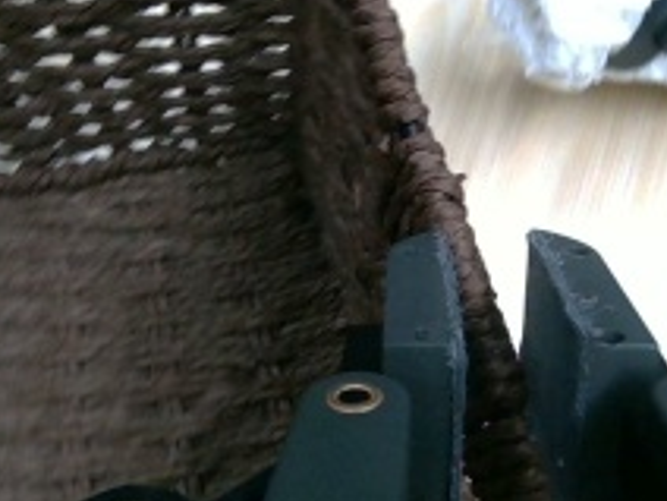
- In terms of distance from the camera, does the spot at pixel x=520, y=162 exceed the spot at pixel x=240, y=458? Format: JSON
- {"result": true}
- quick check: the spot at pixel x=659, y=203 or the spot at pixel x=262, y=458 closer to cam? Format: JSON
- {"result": "spot at pixel x=262, y=458"}
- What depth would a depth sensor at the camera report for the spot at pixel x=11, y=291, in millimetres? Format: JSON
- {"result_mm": 237}
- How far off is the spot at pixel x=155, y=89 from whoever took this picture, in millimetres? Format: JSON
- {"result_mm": 243}
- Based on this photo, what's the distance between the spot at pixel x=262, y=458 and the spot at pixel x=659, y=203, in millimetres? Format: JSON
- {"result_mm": 177}
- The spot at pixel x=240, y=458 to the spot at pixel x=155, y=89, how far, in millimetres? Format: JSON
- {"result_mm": 126}
